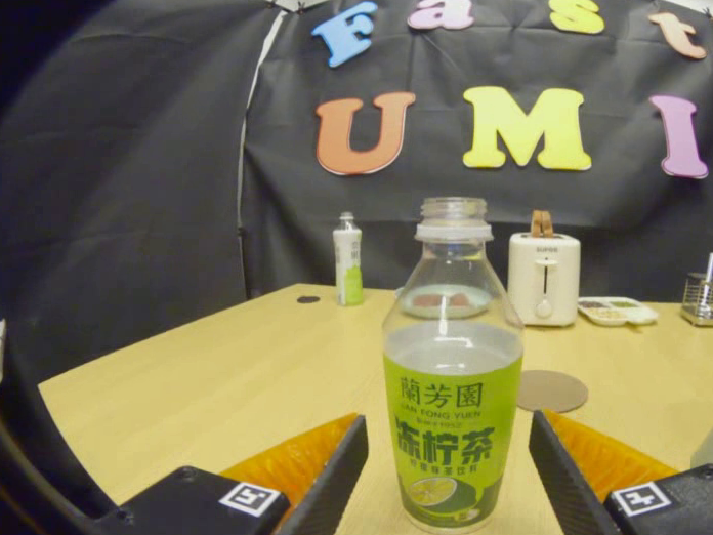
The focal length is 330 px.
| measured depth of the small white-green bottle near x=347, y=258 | 70 centimeters |
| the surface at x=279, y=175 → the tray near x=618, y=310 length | 101 centimeters |
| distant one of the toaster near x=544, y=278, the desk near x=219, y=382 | the toaster |
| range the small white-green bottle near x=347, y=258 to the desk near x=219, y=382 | 42 centimeters |
